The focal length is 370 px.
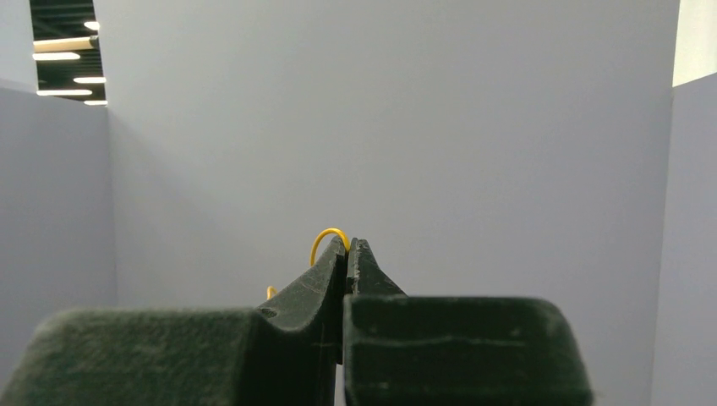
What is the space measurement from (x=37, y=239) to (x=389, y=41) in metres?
0.83

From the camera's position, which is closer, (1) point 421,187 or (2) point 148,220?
(1) point 421,187

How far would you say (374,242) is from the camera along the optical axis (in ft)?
2.40

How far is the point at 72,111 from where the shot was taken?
2.643ft

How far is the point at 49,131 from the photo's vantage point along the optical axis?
0.77m

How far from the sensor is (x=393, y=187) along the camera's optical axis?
710 millimetres

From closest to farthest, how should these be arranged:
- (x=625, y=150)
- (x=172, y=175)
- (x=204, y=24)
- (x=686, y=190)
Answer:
(x=686, y=190), (x=625, y=150), (x=204, y=24), (x=172, y=175)

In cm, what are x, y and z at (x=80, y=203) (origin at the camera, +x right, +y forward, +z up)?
(-65.8, 83.9, -0.5)

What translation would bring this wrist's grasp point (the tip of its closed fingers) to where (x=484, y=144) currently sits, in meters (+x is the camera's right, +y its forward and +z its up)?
(0.222, 0.512, 0.122)

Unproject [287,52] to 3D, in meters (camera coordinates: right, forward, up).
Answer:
(-0.155, 0.725, 0.294)

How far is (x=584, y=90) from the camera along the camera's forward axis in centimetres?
61.6

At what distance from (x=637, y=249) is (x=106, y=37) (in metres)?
1.16

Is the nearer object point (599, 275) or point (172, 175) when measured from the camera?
point (599, 275)

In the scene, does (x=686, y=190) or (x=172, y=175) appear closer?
(x=686, y=190)

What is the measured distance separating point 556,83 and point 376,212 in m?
0.39

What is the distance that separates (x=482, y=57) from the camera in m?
0.65

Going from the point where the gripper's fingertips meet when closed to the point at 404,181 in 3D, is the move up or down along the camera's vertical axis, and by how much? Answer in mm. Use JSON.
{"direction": "up", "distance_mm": 57}

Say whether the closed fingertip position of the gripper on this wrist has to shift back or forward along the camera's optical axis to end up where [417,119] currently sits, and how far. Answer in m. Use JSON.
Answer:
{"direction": "forward", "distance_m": 0.535}

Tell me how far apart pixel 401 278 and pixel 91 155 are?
775 millimetres

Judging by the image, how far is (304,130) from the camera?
0.74 meters

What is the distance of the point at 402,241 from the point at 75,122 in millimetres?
774

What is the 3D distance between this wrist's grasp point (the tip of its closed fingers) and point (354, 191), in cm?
58.1

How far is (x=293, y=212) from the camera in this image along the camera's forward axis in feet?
2.51

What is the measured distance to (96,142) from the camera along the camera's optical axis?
86.4cm

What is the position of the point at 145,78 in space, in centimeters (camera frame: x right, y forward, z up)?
(-48.9, 80.7, 27.3)

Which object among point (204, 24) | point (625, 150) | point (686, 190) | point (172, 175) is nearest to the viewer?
point (686, 190)

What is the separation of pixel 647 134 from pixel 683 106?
0.198ft
